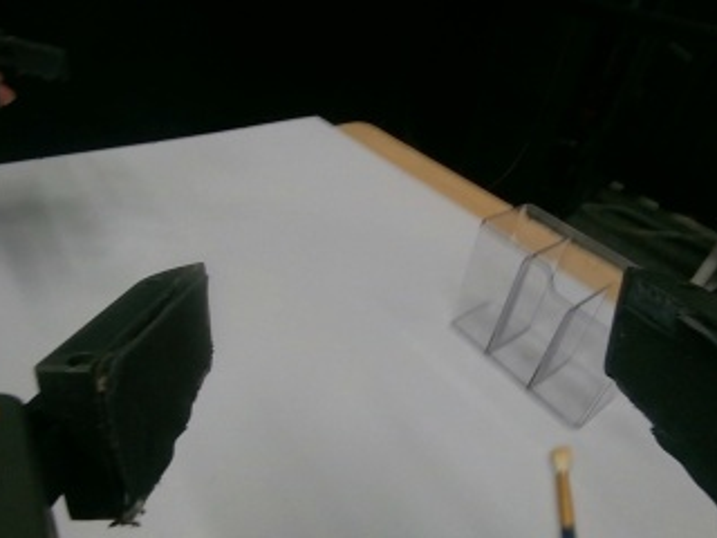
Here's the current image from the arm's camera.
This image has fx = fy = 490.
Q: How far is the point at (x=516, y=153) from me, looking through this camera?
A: approx. 169.3 cm
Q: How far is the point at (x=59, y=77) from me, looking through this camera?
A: approx. 40.2 cm
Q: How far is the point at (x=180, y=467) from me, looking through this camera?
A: approx. 28.4 cm
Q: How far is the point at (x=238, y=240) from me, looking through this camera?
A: approx. 47.0 cm
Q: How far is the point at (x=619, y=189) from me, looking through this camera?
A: approx. 222.3 cm
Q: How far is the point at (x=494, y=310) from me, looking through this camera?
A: approx. 36.8 cm
